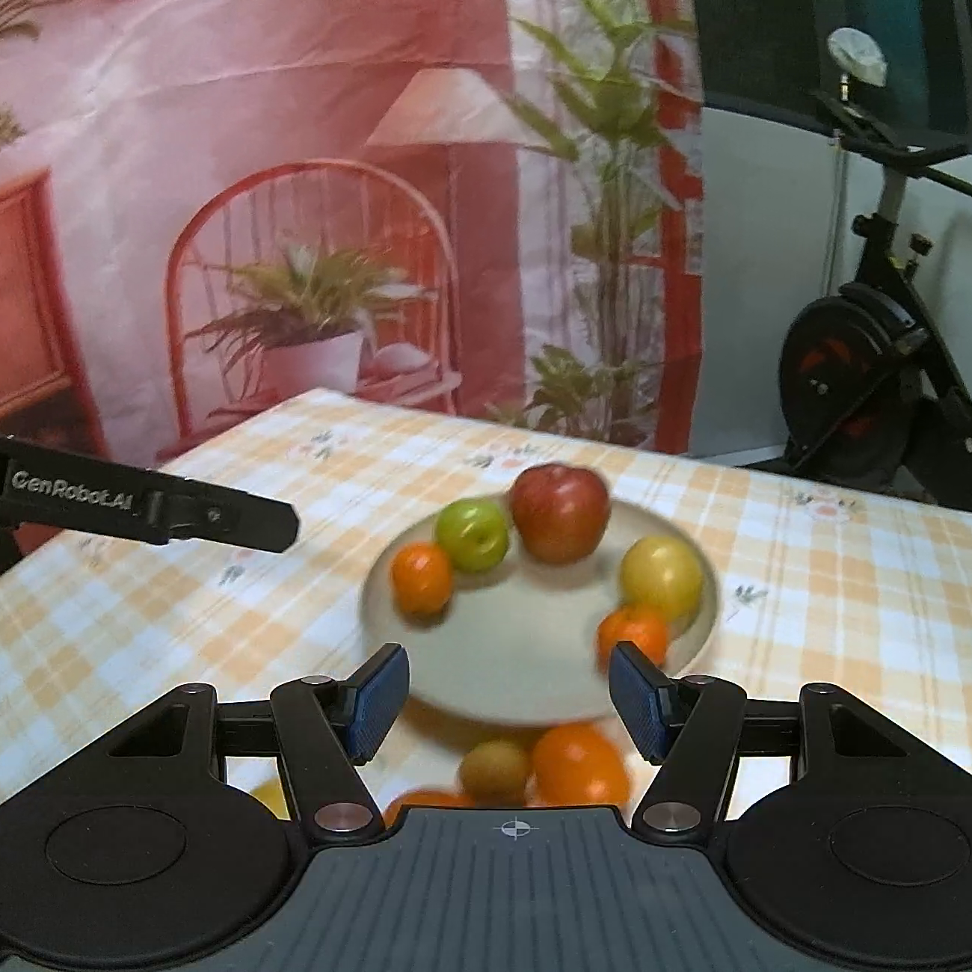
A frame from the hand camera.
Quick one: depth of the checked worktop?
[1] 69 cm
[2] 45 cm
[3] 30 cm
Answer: 3
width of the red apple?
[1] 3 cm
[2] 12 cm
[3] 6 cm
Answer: 3
